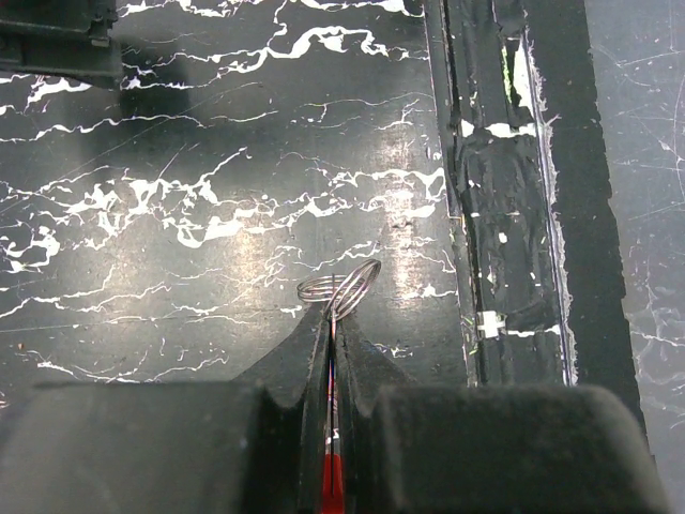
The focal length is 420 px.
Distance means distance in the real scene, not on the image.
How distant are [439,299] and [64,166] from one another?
31.3 cm

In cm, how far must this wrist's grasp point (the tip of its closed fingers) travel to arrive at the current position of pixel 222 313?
19.4

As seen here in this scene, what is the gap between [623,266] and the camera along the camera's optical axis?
33.6cm

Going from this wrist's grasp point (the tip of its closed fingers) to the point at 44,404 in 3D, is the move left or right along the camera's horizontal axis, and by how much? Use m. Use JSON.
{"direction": "left", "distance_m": 0.021}

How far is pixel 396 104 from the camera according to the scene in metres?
0.34

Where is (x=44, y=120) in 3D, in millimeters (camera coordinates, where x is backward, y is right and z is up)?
(-331, -232, 111)

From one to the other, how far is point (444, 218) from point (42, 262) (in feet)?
1.04

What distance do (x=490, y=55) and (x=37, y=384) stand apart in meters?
0.45

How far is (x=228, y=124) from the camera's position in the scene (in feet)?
1.10

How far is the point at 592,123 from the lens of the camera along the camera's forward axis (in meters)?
0.34

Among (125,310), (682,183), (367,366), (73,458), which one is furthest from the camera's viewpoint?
(682,183)

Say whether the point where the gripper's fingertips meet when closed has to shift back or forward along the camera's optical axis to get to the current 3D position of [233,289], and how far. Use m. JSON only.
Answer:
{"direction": "forward", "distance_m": 0.175}

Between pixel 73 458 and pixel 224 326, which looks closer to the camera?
pixel 73 458

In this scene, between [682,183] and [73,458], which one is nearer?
[73,458]

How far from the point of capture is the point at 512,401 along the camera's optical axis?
0.03 metres

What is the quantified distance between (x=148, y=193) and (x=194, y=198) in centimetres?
3.7

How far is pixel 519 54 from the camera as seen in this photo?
0.35 metres

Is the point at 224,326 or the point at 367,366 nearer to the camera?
the point at 367,366

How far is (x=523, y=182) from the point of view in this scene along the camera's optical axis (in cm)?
34.1

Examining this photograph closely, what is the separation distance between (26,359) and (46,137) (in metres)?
0.17

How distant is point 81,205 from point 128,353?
4.81 inches

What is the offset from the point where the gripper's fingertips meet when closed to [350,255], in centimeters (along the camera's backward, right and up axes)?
(-18.0, 1.4, 2.2)

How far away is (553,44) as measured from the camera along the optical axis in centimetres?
35.0

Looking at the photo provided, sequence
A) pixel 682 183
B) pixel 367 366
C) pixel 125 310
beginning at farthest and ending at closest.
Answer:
1. pixel 682 183
2. pixel 125 310
3. pixel 367 366

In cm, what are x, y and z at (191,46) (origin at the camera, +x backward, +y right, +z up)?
(-34.1, -11.8, 17.4)

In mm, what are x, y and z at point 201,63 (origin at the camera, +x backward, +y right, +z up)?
(-340, -108, 160)

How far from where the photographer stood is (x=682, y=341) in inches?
13.13
